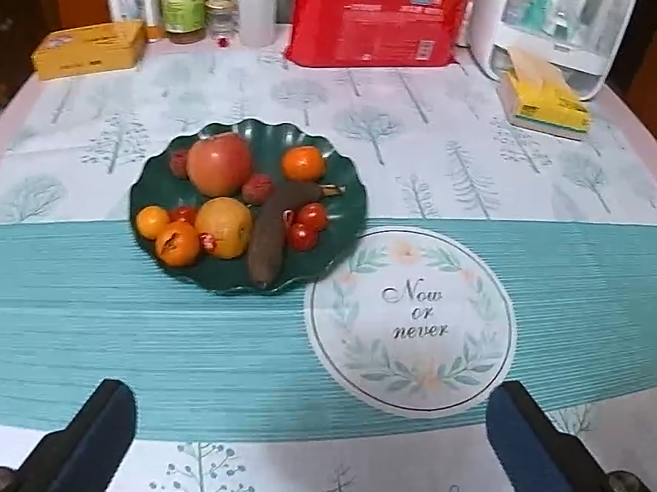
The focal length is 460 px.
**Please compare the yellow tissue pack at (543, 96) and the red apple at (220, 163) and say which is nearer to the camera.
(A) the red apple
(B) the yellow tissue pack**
(A) the red apple

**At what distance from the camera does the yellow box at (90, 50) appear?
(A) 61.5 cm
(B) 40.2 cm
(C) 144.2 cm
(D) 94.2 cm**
(A) 61.5 cm

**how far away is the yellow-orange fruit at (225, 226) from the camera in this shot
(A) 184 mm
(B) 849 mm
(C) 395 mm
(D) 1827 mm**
(C) 395 mm

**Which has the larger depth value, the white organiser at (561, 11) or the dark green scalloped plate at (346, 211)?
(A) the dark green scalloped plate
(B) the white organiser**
(B) the white organiser

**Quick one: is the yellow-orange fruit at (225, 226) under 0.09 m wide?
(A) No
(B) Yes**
(B) Yes

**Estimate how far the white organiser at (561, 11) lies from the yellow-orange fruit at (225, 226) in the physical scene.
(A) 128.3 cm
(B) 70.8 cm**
(B) 70.8 cm

